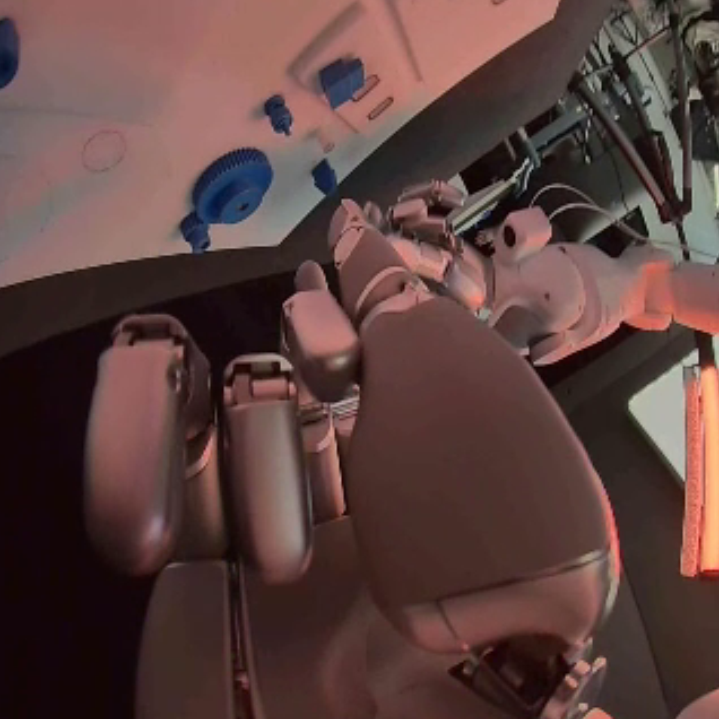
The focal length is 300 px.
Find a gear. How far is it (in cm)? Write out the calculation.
Pixel: (231, 191)
Opposite edges: (201, 219), (266, 153)
Apparent size = sqrt((266 - 201)^2 + (219 - 153)^2) = 93 px
True size: about 6.1 cm
Distance = focal length * true size / apparent size = 300 * 6.1 / 93 = 19.7 cm
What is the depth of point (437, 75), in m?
0.237
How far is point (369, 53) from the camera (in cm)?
16.5
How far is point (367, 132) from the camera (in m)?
0.263
